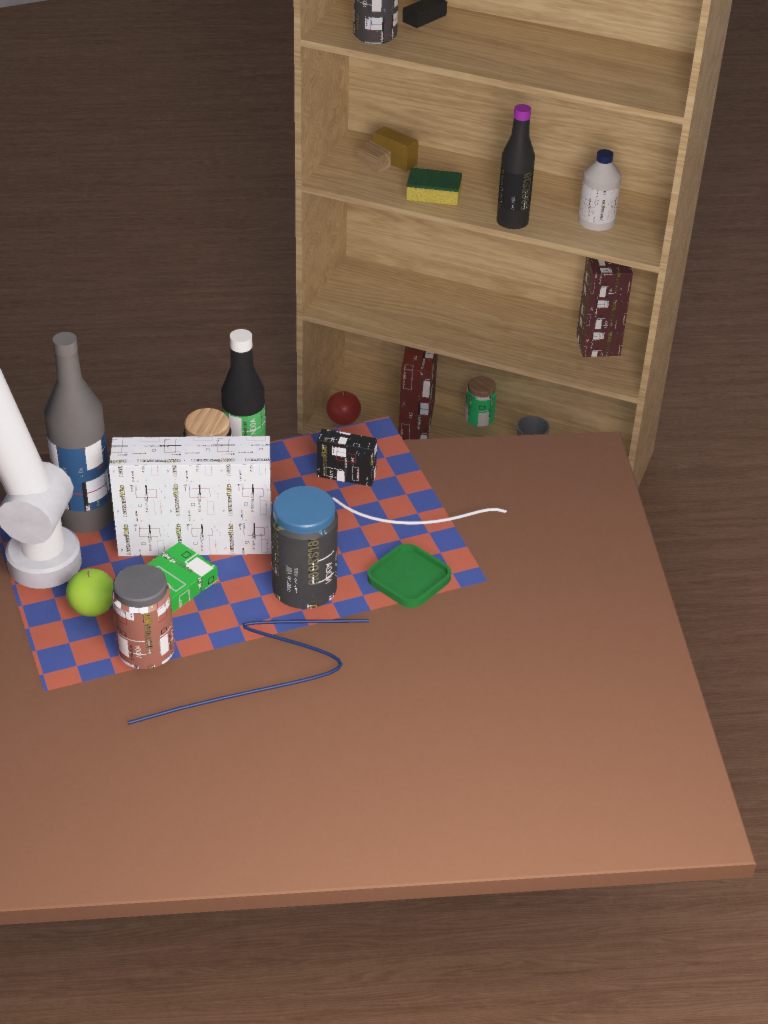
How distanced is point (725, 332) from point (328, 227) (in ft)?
3.48

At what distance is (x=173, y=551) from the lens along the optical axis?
2.24m

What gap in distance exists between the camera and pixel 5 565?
2254mm

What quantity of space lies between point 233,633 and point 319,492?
21.4cm

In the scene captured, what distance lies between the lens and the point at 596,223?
309.0 cm

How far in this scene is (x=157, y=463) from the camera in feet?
7.13

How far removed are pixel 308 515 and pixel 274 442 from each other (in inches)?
14.27

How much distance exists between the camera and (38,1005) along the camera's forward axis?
2555 mm

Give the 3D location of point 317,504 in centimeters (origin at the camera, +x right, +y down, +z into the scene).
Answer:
(-8.5, -1.0, 213.7)

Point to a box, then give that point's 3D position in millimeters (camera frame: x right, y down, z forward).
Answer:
[191,494], at (-253, -23, 2204)

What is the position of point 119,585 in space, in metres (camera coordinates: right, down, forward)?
(-0.324, 0.090, 2.053)

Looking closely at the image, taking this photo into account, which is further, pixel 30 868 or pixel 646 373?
pixel 646 373

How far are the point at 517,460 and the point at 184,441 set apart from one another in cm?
51.7

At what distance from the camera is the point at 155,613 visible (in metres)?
2.06

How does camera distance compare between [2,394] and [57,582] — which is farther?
[57,582]

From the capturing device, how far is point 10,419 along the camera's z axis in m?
2.08

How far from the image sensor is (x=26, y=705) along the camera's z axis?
207.1 cm

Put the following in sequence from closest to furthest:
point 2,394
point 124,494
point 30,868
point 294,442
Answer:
point 30,868, point 2,394, point 124,494, point 294,442
